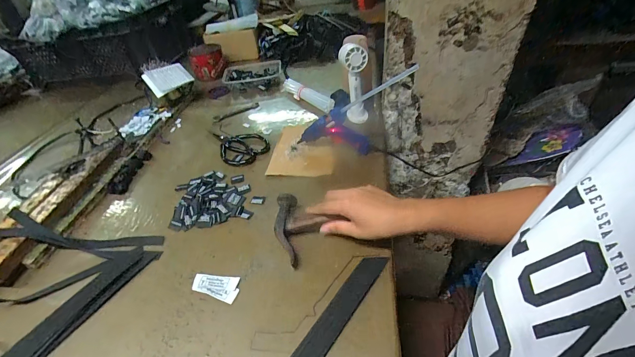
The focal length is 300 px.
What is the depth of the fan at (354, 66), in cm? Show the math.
Opposite edges: (352, 42), (352, 122)
True span ≈ 17.5 cm
Span in pixels = 122 − 42 = 80 px
Depth = focal length × true span / span in pixels = 300 × 17.5 / 80 = 65.6 cm
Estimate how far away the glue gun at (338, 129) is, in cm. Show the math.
Opposite edges: (301, 134), (371, 147)
True span ≈ 13.7 cm
Span in pixels = √((371 − 301)² + (147 − 134)²) = 71 px
Depth = focal length × true span / span in pixels = 300 × 13.7 / 71 = 57.9 cm
